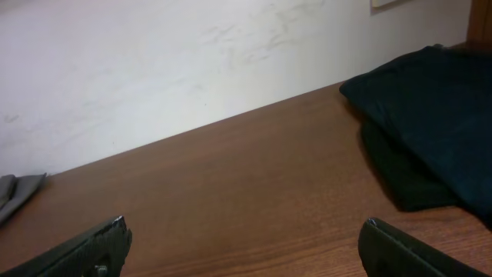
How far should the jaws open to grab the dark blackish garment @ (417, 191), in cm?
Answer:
about 5.8 cm
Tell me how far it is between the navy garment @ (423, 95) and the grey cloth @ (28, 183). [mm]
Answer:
about 883 mm
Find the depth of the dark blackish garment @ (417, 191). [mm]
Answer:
about 268 mm
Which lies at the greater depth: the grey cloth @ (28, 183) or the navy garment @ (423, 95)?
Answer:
the grey cloth
